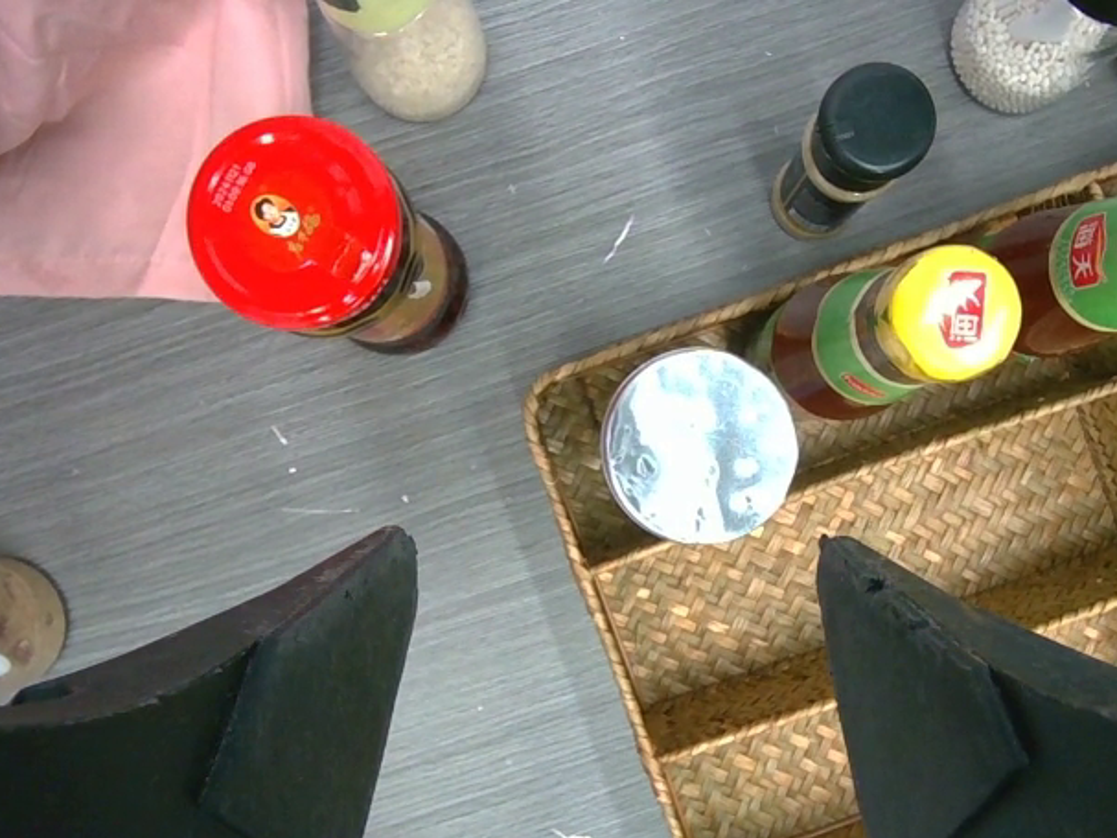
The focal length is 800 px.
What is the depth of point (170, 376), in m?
0.379
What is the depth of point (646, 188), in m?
0.377
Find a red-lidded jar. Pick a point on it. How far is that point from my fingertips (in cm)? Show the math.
Where the fingertips would meet: pixel (614, 542), depth ≈ 14.9 cm
Red-lidded jar: pixel (321, 256), depth ≈ 24.2 cm
Forward = object depth - fingertip depth = 24.2 - 14.9 = 9.3 cm
Right of the fingertips ≈ -9.1 cm
Down from the fingertips ≈ -7.6 cm
Total distance = sqrt(forward^2 + right^2 + down^2) = sqrt(9.3^2 + (-9.1)^2 + (-7.6)^2) = 15.1 cm
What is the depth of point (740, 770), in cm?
38.9
